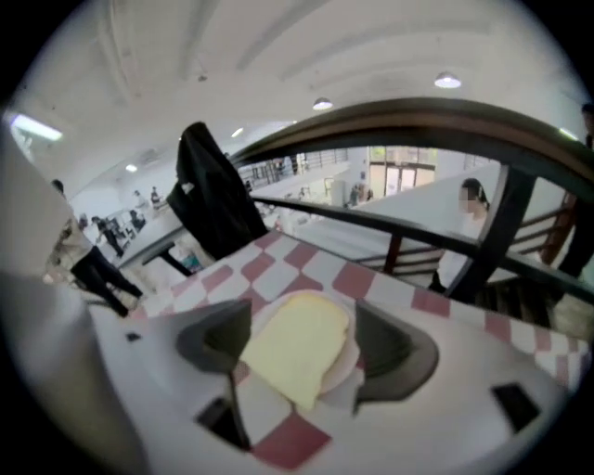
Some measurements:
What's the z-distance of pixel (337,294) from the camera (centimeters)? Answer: Roughly 22.1 centimeters.
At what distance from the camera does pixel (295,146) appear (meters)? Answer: I'd say 0.306 meters.
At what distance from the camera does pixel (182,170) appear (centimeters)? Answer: Its depth is about 30.6 centimeters.
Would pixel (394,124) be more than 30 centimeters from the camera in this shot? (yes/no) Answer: no
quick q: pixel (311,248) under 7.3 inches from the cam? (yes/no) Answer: no
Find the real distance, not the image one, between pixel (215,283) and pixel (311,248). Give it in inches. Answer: 9.8 inches or so.
